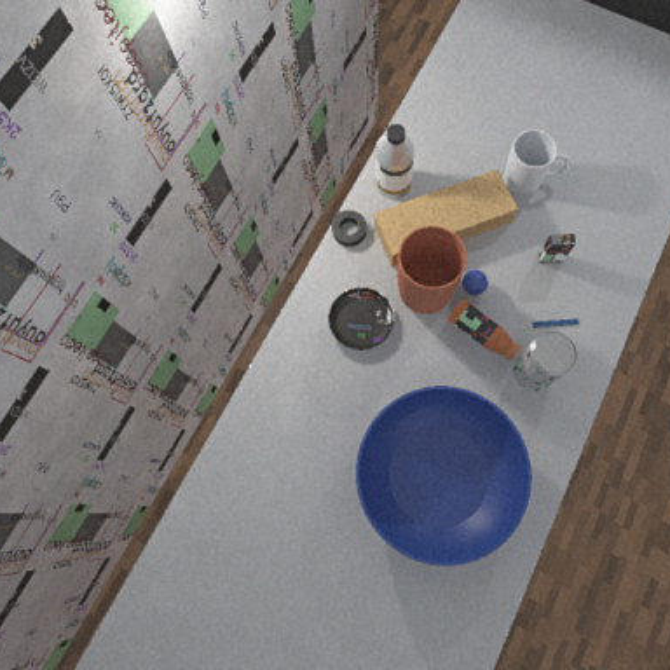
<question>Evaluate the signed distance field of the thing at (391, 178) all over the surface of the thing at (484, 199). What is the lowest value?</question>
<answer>1.3 in</answer>
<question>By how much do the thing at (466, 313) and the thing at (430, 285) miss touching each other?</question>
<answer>0.6 in</answer>
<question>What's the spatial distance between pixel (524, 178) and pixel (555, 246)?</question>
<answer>5.3 in</answer>
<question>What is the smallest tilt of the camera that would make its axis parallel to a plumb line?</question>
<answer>17 deg</answer>
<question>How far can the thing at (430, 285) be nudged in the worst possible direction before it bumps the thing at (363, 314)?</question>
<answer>0.8 in</answer>
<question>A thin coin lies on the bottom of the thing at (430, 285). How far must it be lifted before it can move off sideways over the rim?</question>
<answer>5.2 in</answer>
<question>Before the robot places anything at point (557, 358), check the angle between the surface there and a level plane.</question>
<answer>0 deg</answer>
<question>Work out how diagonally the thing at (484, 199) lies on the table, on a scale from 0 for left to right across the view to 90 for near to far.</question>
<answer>21 deg</answer>
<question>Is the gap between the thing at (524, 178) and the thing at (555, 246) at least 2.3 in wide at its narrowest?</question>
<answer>Yes</answer>
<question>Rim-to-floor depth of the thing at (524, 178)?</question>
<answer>3.6 in</answer>
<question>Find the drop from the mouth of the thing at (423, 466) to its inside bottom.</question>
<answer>2.7 in</answer>
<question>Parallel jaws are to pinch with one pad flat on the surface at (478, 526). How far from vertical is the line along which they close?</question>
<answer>42 deg</answer>
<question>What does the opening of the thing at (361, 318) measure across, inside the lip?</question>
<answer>4.1 in</answer>
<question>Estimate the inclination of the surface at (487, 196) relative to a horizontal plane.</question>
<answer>0 deg</answer>
